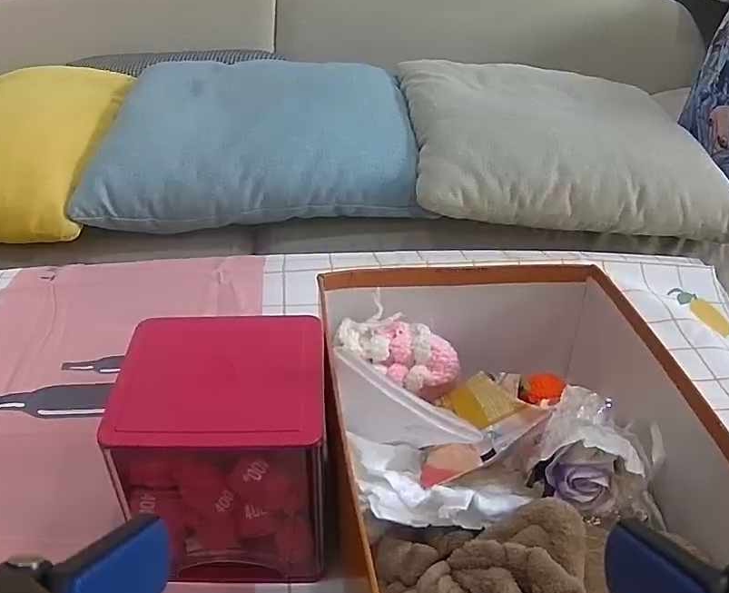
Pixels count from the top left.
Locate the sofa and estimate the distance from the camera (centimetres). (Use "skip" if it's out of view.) <474, 14>, 134.7cm
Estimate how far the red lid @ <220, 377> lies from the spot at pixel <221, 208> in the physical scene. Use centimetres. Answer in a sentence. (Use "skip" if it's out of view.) That's roughly 43.1cm.
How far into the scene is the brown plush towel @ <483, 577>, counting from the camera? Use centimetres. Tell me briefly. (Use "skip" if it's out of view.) 30.4cm from the camera.
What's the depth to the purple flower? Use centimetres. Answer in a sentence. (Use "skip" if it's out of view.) It's about 37.7cm away.
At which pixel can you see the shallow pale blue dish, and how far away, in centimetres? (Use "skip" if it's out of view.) skip
